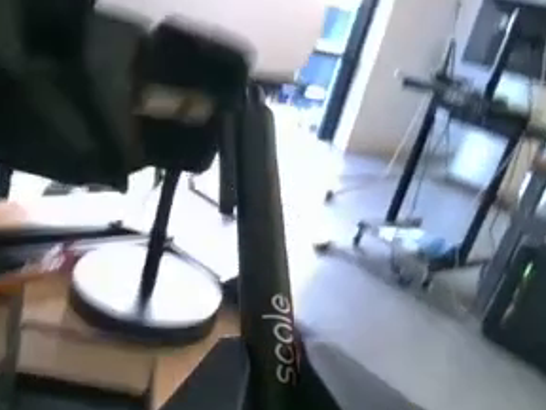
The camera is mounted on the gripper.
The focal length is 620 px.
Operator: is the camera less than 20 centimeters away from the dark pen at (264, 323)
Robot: yes
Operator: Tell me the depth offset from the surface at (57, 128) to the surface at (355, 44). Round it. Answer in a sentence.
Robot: My estimate is 532 centimeters.
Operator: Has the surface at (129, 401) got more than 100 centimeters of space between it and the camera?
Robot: no
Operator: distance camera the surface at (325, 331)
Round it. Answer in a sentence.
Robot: It's roughly 265 centimeters from the lens.
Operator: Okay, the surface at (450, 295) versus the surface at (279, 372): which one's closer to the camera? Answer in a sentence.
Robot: The surface at (279, 372) is closest.
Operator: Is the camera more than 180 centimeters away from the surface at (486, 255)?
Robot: yes
